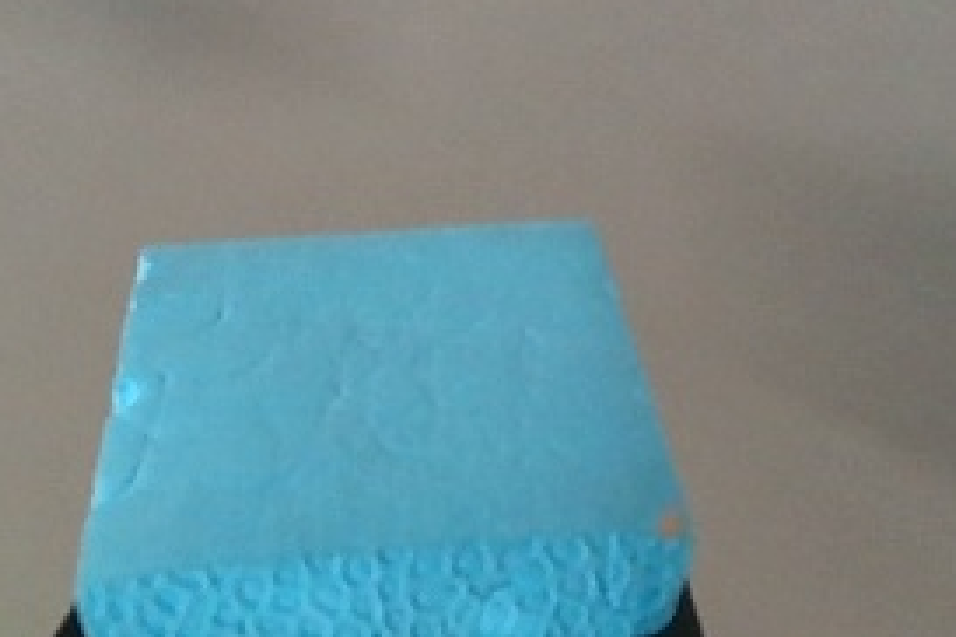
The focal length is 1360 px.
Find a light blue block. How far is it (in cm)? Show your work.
Pixel: (386, 544)
Edge pixels: (83, 617), (680, 581)
Size in the image = sqrt((680 - 83)^2 + (617 - 581)^2) = 598 px
Real size ≈ 5.5 cm
Distance from the camera = focal length * real size / size in the image = 1360 * 5.5 / 598 = 12.5 cm
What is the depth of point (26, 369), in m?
0.428
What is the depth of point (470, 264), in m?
0.162
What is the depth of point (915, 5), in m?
0.329
